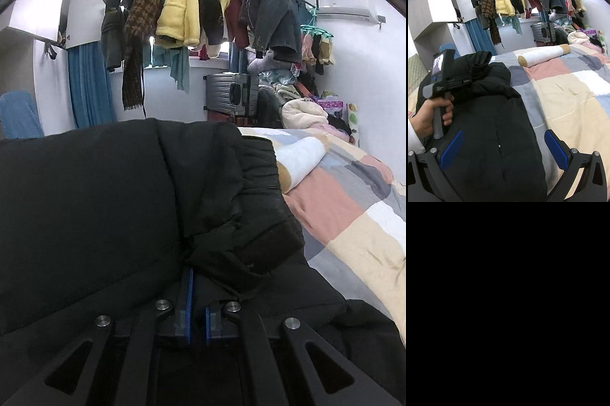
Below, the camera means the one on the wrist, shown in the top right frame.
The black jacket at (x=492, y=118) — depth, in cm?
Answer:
roughly 23.0cm
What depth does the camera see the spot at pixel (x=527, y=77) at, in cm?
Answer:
roughly 38.5cm
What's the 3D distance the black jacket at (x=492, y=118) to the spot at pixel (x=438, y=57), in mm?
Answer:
roughly 219mm
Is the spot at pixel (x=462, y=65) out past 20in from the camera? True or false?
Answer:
false
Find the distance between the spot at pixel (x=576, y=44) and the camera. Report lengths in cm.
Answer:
roughly 66.2cm
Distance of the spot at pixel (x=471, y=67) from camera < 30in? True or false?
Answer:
true
